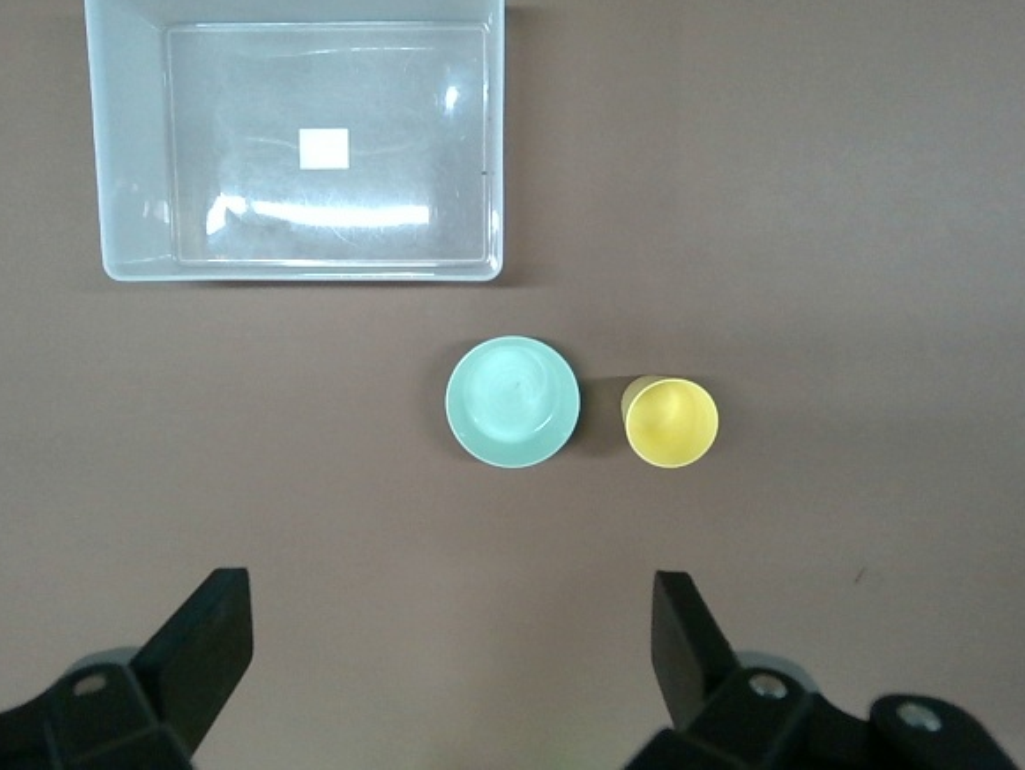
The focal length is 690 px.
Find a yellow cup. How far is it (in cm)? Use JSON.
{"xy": [671, 417], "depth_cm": 61.8}
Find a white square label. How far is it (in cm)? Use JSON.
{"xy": [321, 143], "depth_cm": 62.2}
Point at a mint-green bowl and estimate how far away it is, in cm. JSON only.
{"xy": [514, 389], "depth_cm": 64.4}
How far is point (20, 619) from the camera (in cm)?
67.6
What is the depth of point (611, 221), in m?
0.629
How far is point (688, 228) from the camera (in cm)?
62.9
